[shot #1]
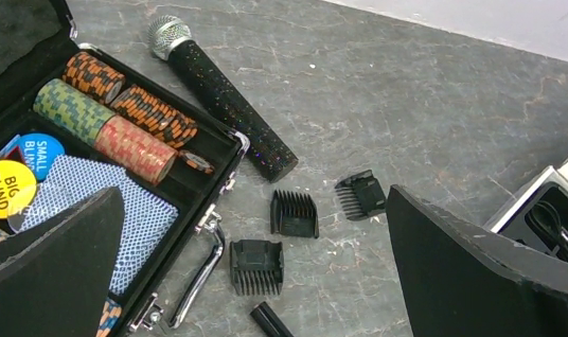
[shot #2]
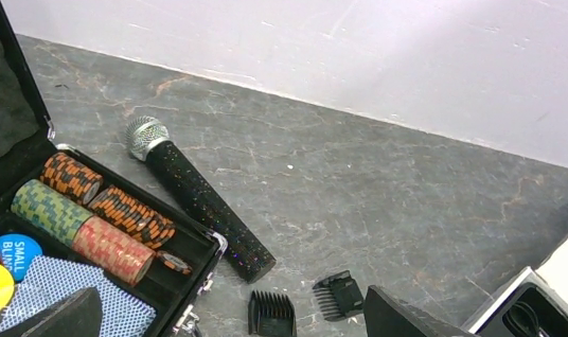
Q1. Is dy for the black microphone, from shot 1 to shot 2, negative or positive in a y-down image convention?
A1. positive

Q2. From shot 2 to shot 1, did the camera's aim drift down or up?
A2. down

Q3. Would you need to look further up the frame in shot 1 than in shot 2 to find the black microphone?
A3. yes

